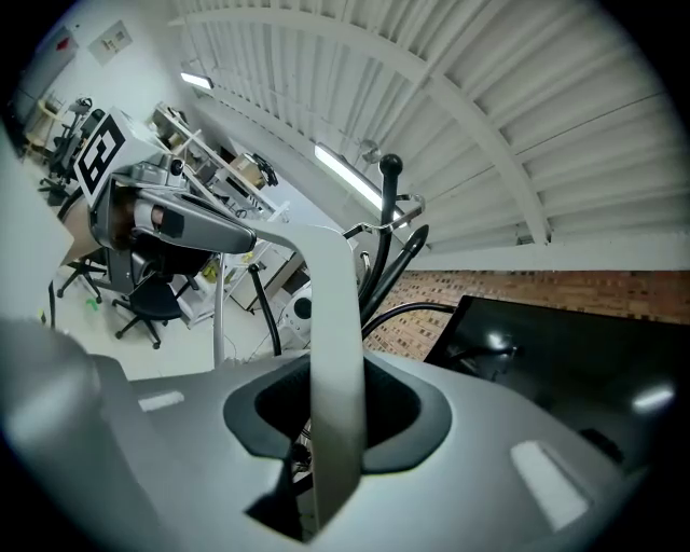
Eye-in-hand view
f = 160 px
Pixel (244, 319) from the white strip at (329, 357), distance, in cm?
318.9 centimetres.
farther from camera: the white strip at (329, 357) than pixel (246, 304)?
Nope.
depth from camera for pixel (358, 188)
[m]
1.425 metres.
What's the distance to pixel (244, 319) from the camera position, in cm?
262.4 centimetres.
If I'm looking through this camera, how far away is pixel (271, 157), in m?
2.172 metres.
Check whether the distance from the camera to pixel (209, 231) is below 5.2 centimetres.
Nope.
